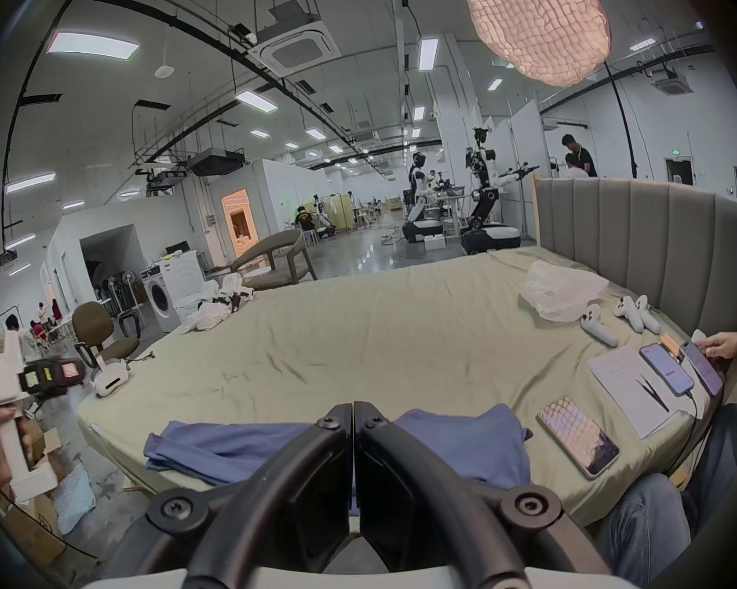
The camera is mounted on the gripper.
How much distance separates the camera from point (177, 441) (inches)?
13

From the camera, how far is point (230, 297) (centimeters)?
118

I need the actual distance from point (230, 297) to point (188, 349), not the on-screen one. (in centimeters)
42

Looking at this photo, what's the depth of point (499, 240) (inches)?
97

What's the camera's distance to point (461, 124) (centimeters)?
488

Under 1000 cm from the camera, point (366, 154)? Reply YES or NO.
YES

